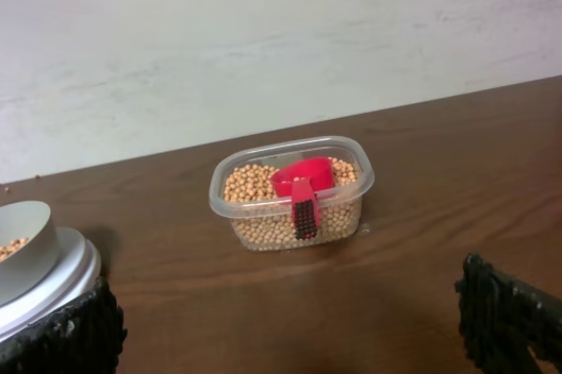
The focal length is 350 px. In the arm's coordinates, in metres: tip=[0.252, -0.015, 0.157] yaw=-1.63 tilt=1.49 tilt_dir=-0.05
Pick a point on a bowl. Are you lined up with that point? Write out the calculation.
Bowl: at (19, 220)
Where the gripper would land if lowered straight down: below the image
Offset right in the image ≈ -0.294 m
Offset up in the image ≈ 0.230 m
Image right, in the arm's axes = (cos(yaw), sin(yaw)) = (cos(-1.63), sin(-1.63)) = (-0.059, -0.998)
Image up, in the arm's axes = (-sin(yaw), cos(yaw)) = (0.998, -0.059)
Move = offset right × image right + offset up × image up = -0.294 × (-0.059, -0.998) + 0.230 × (0.998, -0.059) = (0.247, 0.280) m
Goal = tip + move = (0.252, -0.015) + (0.247, 0.280) = (0.499, 0.265) m
Distance to move = √(0.247² + 0.280²) = 0.373 m
Lined up (within 0.02 m)? 0.373 ≥ 0.02, so no
